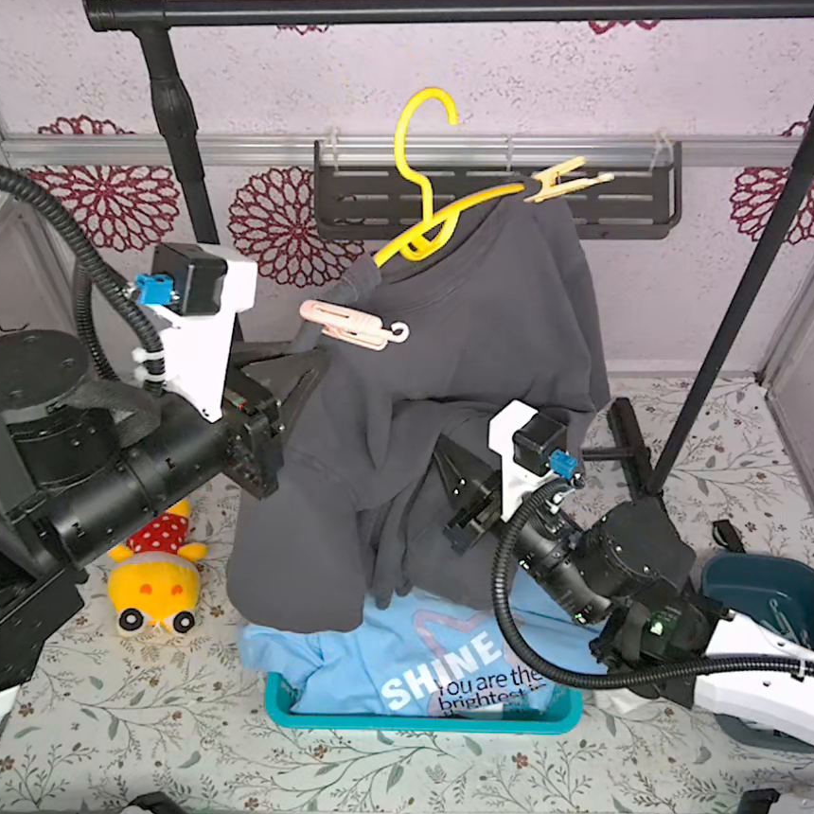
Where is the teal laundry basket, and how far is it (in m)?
(562, 724), 0.763 m
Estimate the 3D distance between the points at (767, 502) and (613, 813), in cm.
53.4
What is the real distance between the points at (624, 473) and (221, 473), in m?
0.81
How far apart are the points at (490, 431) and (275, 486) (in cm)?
15.9
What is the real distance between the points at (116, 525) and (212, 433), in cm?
8.0
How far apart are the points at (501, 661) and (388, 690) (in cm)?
12.9
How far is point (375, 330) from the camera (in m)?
0.45
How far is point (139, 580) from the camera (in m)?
0.90
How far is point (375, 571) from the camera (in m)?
0.70
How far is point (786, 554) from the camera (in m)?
1.02
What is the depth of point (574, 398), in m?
0.68
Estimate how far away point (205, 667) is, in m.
0.91
